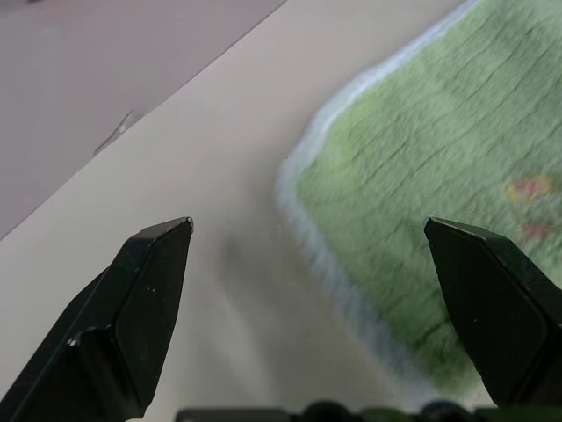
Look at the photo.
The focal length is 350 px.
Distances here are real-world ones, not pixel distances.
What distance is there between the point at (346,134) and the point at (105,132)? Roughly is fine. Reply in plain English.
The estimated distance from the point at (105,132) to the point at (346,134) is 6 in.
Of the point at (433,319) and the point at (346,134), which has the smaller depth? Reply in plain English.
Of the point at (433,319) and the point at (346,134), the camera is closer to the point at (433,319).
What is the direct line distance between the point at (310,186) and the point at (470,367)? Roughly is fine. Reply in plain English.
Going straight from the point at (310,186) to the point at (470,367) covers 3 in.
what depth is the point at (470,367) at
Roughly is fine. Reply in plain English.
The photo places the point at (470,367) at a depth of 4 in.
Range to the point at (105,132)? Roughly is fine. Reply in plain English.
The range from the camera to the point at (105,132) is 8 in.
